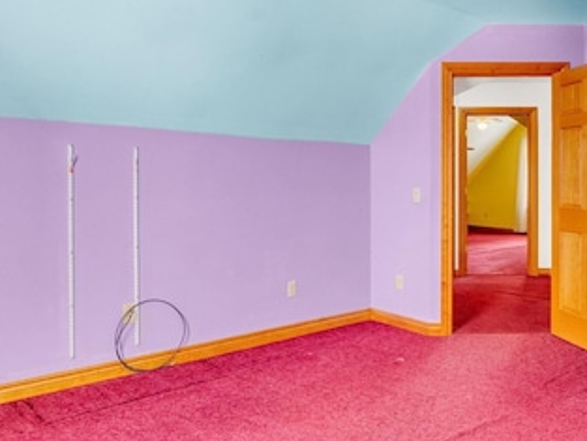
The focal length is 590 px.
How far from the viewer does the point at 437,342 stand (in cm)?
411

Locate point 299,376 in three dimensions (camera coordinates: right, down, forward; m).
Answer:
(0.05, 0.90, 3.48)

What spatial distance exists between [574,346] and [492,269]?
3313 mm

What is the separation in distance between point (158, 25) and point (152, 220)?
118 centimetres

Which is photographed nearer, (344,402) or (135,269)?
(344,402)

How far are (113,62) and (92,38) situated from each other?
0.19 metres

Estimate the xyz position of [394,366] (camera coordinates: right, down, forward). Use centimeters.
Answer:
(63, 89, 360)

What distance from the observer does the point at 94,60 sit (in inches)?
123

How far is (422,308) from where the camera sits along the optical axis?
172 inches

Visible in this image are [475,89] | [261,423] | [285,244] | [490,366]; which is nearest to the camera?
[261,423]

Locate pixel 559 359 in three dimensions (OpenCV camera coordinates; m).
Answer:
(1.70, 0.88, 3.62)

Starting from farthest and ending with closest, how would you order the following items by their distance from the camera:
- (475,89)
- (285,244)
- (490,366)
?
(475,89), (285,244), (490,366)

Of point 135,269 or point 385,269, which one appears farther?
point 385,269

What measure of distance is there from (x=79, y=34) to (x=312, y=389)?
85.4 inches

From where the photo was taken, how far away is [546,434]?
2567 mm

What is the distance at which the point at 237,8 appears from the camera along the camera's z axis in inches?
125

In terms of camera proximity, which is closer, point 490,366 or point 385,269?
point 490,366

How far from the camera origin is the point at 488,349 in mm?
3884

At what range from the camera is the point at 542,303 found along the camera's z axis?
5.23 m

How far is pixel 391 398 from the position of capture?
121 inches

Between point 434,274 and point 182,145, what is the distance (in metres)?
2.00

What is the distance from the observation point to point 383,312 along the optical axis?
4.67 m

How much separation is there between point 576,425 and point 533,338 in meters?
1.52
